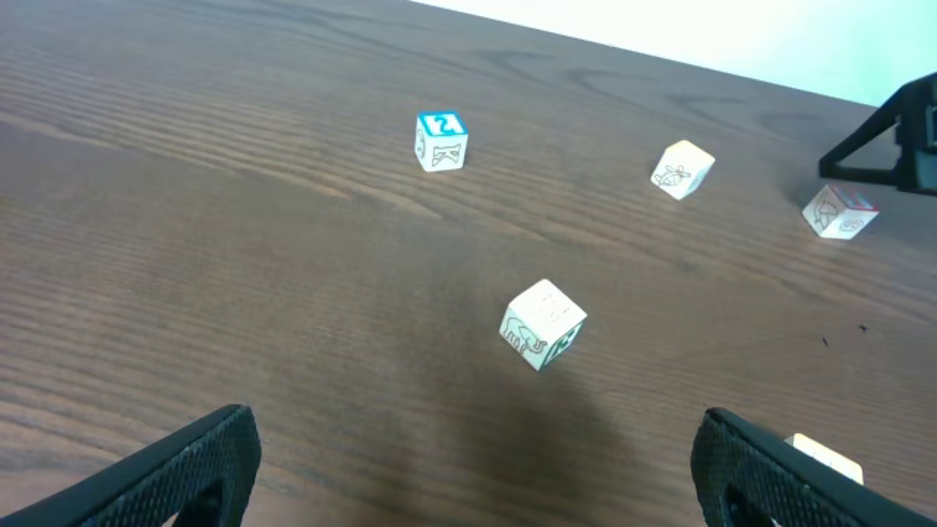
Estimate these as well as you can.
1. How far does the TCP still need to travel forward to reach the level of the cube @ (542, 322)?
0.127 m
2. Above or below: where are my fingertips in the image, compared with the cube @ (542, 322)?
below
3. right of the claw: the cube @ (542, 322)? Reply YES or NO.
YES
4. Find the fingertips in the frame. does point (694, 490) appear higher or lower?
lower
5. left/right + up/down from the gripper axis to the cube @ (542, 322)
right: 0.035 m; down: 0.057 m
